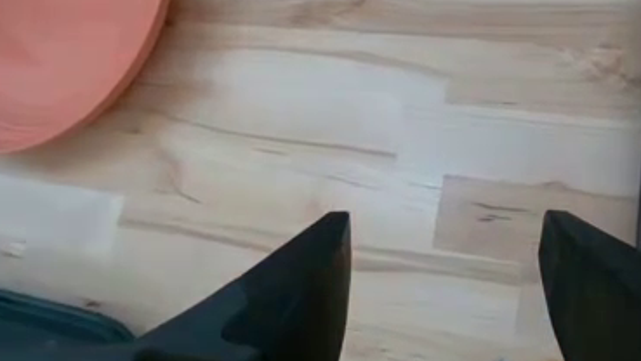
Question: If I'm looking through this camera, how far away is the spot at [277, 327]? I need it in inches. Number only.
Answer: 2.6

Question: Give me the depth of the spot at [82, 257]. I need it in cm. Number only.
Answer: 41.0

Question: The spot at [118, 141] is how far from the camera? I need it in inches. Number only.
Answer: 16.6

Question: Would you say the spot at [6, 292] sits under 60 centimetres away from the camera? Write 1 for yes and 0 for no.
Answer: 1

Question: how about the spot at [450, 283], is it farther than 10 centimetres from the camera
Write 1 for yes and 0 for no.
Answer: 1

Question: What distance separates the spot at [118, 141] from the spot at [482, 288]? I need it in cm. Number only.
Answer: 27.2

